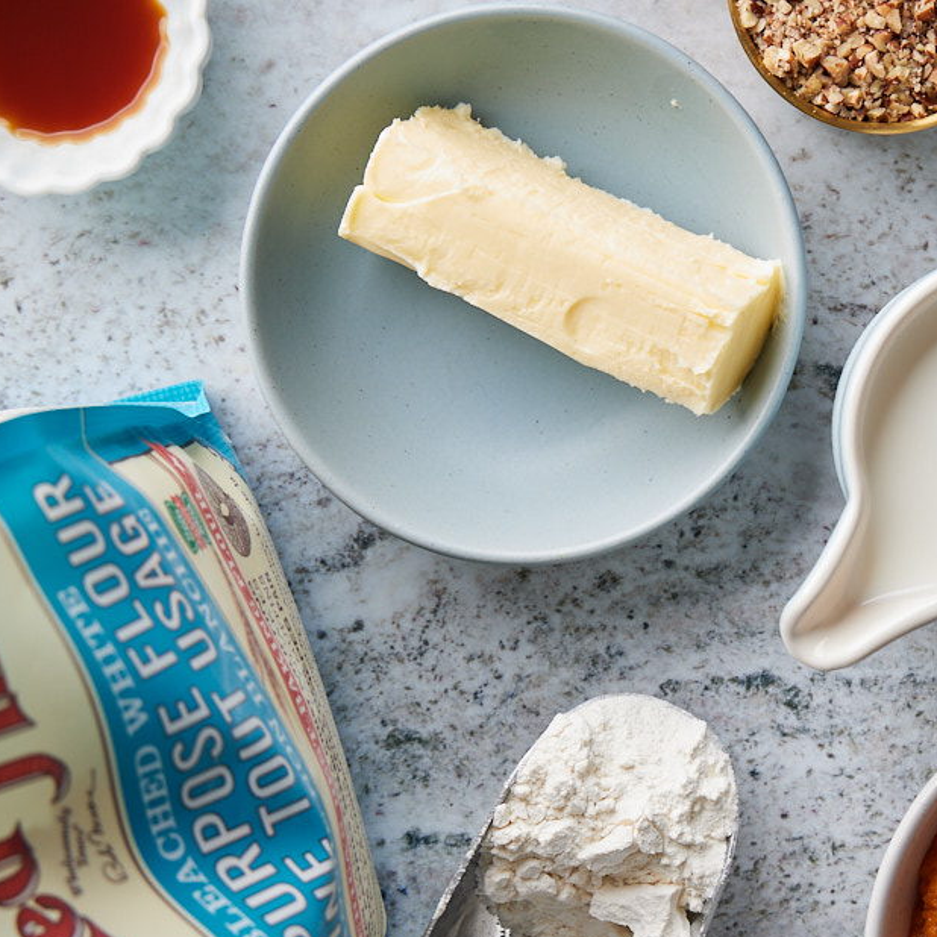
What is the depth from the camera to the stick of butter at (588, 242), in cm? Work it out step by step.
Edge pixels: (369, 158), (760, 352)
Physical size across the line of sight ≈ 11.1 cm
Size in the image = √((760 - 369)² + (352 - 158)²) = 436 px
Focal length ≈ 2330 px
Depth = focal length · physical size / size in the image = 2330 · 11.1 / 436 = 59.3 cm
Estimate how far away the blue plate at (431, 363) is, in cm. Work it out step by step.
Edge pixels: (242, 285), (805, 285)
Physical size across the line of sight ≈ 14.9 cm
Size in the image = 805 - 242 = 563 px
Depth = focal length · physical size / size in the image = 2330 · 14.9 / 563 = 61.7 cm
